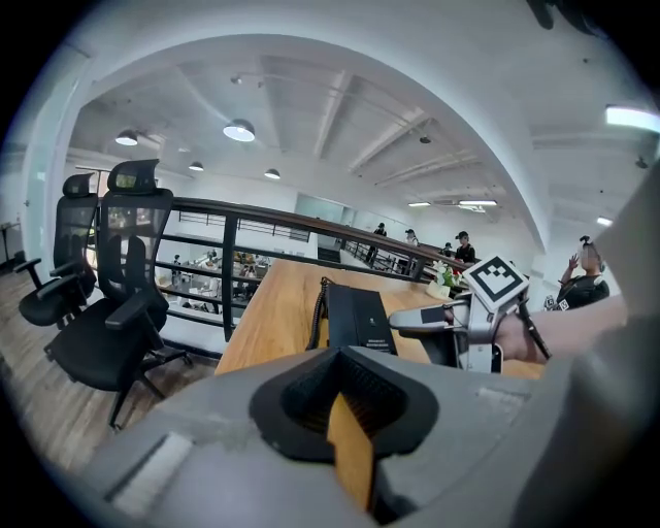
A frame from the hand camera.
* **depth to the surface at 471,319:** 13.7 cm
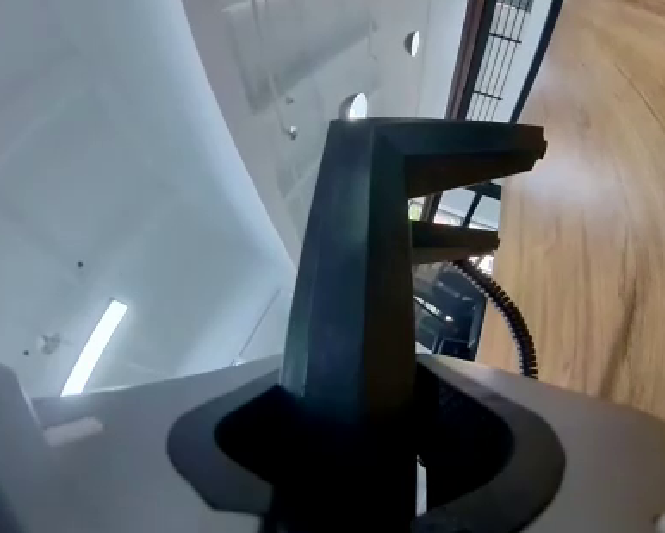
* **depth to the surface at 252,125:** 155.2 cm
